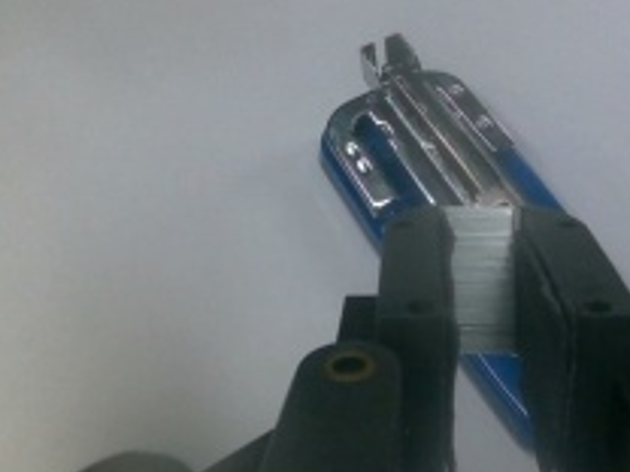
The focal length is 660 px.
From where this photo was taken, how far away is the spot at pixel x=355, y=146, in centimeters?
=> About 22 centimeters
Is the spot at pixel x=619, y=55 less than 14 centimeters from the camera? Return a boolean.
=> False
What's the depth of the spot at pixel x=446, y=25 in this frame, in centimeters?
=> About 27 centimeters
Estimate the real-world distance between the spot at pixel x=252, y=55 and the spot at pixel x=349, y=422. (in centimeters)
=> About 24 centimeters
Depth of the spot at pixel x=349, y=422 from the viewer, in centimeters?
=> About 6 centimeters
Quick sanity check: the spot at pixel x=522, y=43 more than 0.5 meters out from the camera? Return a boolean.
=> False
